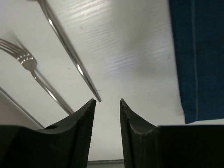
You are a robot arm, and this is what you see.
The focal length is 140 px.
Moving straight along its axis, the tool tip reaches the level of the fork at 28,63 after 7.4 cm.
Measured sideways from the fingers, the position of the fork at 28,63 is 12.1 cm to the left.
